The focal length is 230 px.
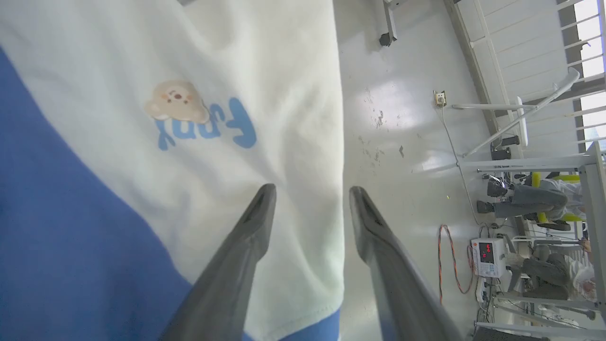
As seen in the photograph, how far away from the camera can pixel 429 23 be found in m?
1.673

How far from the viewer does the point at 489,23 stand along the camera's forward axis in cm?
210.9

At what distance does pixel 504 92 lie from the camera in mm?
2228

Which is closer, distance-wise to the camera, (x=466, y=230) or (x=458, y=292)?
(x=458, y=292)

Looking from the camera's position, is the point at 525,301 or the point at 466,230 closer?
the point at 466,230

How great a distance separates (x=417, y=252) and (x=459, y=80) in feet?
5.298

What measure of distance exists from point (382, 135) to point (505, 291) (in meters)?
1.692

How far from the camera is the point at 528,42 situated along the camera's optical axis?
1.983 meters

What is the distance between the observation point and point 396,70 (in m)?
1.181

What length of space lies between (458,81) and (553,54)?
0.943m

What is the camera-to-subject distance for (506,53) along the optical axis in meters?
2.111

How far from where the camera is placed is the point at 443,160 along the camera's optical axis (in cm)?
138.9

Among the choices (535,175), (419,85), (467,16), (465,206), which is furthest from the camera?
(467,16)

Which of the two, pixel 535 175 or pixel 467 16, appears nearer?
pixel 535 175

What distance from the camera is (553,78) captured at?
6.435 ft

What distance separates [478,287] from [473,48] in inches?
85.41

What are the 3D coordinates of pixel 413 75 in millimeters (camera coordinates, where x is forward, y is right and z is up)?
(1315, 628, 538)

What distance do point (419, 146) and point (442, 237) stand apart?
0.494m

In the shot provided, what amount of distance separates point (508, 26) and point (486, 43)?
0.199m

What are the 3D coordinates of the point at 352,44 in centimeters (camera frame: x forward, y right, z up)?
(96.5, 20.8, 52.0)

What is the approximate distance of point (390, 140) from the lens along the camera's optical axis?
1.029 m

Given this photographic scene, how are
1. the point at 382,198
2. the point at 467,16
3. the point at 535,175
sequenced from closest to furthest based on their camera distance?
1. the point at 382,198
2. the point at 535,175
3. the point at 467,16

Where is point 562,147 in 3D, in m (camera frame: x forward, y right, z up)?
(2.098, 2.455, 0.212)
